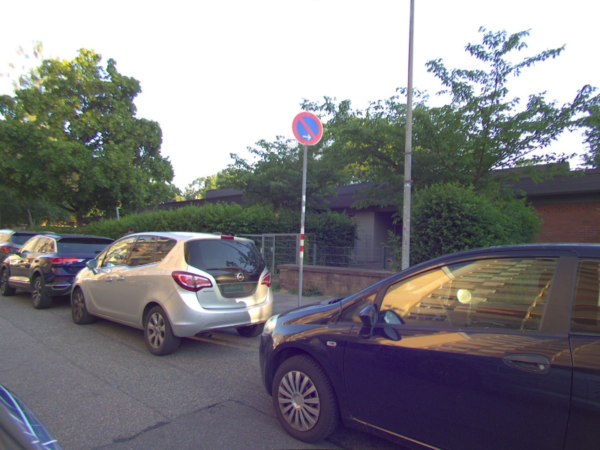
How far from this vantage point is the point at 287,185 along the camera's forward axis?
14563mm

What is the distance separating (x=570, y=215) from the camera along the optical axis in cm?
1416

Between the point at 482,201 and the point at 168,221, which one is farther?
the point at 168,221

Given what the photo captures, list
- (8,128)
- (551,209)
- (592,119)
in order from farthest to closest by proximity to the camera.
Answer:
1. (8,128)
2. (551,209)
3. (592,119)

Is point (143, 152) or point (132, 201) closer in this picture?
point (132, 201)

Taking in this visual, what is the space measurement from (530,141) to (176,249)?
8682 mm

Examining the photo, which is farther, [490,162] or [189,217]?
[189,217]

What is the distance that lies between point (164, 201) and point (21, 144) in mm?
8514

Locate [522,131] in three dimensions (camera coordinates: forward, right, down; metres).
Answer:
(10.63, 6.49, -2.66)

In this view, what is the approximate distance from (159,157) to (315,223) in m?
18.9

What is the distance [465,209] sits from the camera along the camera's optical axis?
734cm

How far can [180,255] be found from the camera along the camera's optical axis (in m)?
4.83

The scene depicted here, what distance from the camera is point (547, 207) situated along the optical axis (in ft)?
48.2

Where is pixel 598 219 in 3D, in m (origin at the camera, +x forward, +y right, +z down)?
(13.55, 11.19, -0.22)

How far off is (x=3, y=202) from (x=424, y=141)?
34329 mm

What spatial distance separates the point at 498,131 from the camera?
1001 centimetres

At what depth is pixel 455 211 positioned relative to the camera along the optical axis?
752 cm

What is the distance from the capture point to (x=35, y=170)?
2201 centimetres

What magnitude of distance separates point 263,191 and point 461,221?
32.6 ft

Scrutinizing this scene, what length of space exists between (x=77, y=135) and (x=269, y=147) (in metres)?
13.4

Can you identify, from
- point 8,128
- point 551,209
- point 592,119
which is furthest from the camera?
point 8,128

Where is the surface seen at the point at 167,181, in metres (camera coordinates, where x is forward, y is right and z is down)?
(28.13, -9.78, -3.14)

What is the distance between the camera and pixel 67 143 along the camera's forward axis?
20535 millimetres
